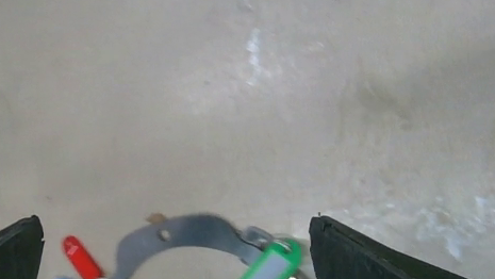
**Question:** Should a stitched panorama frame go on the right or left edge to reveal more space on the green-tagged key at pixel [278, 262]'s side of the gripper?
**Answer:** right

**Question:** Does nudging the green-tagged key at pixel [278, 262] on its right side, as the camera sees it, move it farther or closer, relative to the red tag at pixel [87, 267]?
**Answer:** closer

